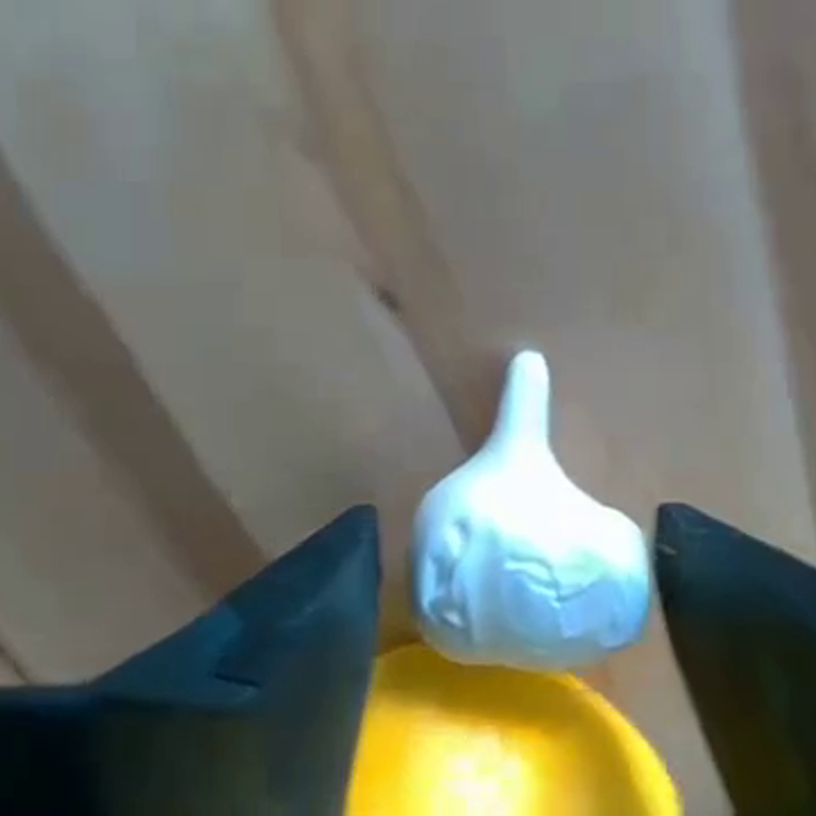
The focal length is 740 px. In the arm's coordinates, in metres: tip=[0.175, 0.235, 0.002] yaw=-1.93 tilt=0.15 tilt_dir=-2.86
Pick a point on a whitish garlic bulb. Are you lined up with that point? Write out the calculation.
Whitish garlic bulb: at (529, 556)
Spot straight below the gripper: (532, 537)
Offset right in the picture ≈ -0.003 m
Offset up in the picture ≈ 0.012 m, ignoring height (the point only appears below the landing spot because of the viewpoint)
Picture right, in the arm's axes = (cos(yaw), sin(yaw)) = (cos(-1.93), sin(-1.93)) = (-0.352, -0.936)
Picture up, in the arm's axes = (-sin(yaw), cos(yaw)) = (0.936, -0.352)
Move = offset right · picture right + offset up · picture up = -0.003 · (-0.352, -0.936) + 0.012 · (0.936, -0.352) = (0.012, -0.001) m
Target = tip + move = (0.175, 0.235) + (0.012, -0.001) = (0.187, 0.234) m
Length of the move = √(0.012² + (-0.001)²) = 0.012 m
Lined up (within 0.02 m)? 0.012 < 0.02, so yes
